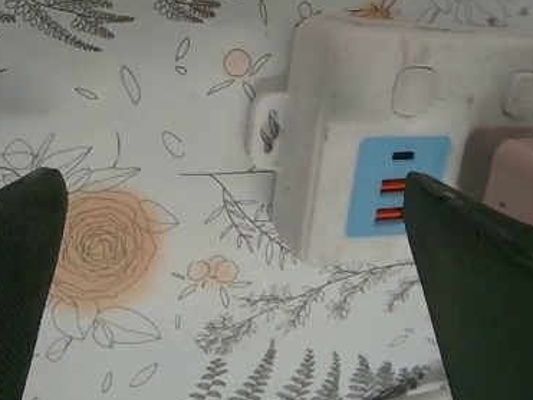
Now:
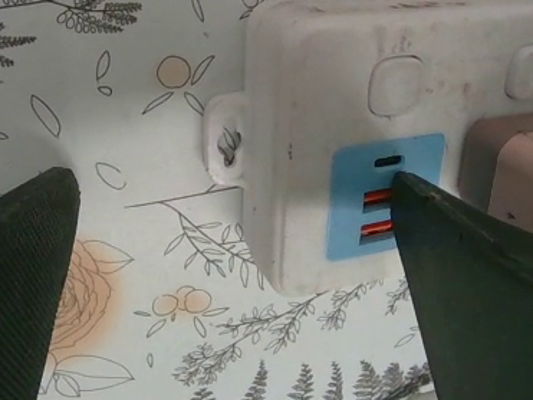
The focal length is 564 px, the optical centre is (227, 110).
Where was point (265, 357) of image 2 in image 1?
[275, 336]
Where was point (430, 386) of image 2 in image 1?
[421, 388]
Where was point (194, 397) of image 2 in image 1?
[209, 366]
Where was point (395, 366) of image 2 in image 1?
[388, 365]
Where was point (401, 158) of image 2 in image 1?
[414, 155]
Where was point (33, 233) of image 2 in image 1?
on the gripper
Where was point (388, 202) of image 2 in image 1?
[401, 191]
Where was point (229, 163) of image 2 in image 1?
[268, 149]
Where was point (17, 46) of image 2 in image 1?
[119, 23]
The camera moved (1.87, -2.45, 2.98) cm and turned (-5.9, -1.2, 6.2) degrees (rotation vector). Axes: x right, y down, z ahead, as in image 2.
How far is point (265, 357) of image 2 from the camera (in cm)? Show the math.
In image 1: (275, 336)
Lens distortion: small
With the camera's turn undone = (275, 336) rotated by (5.9, 1.2, -6.2) degrees = (305, 265)
Disparity in y = 265 - 357 = -92 px
Pixels from centre = 265 - 110 = 155 px
Depth = (focal length * move down - pixels from centre * move ahead) / disparity = (564 * (-2.45) - 155 * 2.98) / (-92) = (-1381.8 - 461.9) / (-92) = -1843.7 / (-92) = 20.0 cm
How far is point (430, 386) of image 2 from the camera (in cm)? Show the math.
In image 1: (421, 388)
Lens distortion: small
With the camera's turn undone = (421, 388) rotated by (5.9, 1.2, -6.2) degrees = (451, 299)
Disparity in y = 299 - 386 = -87 px
Pixels from centre = 299 - 110 = 189 px
Depth = (focal length * move down - pixels from centre * move ahead) / disparity = (564 * (-2.45) - 189 * 2.98) / (-87) = (-1381.8 - 563.22) / (-87) = -1945.02 / (-87) = 22.4 cm
